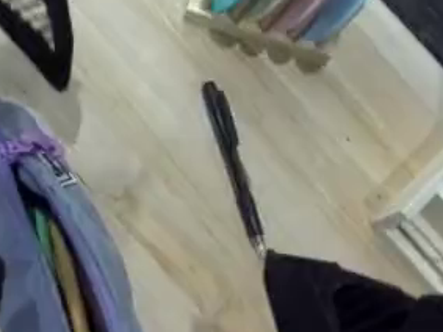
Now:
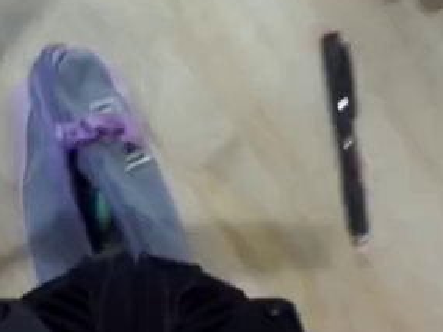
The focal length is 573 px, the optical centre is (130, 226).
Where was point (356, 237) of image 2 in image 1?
[254, 240]
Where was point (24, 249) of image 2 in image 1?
out of view
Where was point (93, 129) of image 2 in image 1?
[29, 144]
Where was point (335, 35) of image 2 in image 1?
[211, 83]
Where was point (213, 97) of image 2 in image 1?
[123, 140]
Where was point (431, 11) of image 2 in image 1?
[281, 63]
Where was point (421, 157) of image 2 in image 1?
[294, 172]
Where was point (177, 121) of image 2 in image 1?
[96, 160]
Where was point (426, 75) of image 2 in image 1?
[286, 111]
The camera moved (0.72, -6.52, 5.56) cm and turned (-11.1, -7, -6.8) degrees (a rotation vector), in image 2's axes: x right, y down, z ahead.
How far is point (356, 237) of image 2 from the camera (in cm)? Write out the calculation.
Match in image 1: (254, 240)
Lens distortion: small
Without the rotation = (254, 240) rotated by (11.1, 7, 6.8) degrees = (336, 146)
Shift in y = 146 - 237 = -91 px
Pixels from centre = 146 - 226 = -80 px
Depth = (focal length * move down - pixels from centre * move ahead) / shift = (573 * (-6.52) - (-80) * 5.56) / (-91) = (-3735.96 - (-444.8)) / (-91) = -3291.16 / (-91) = 36.2 cm
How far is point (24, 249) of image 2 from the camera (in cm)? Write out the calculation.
Match in image 1: out of view, so can't triangulate
Estimated depth ≈ 35.0 cm
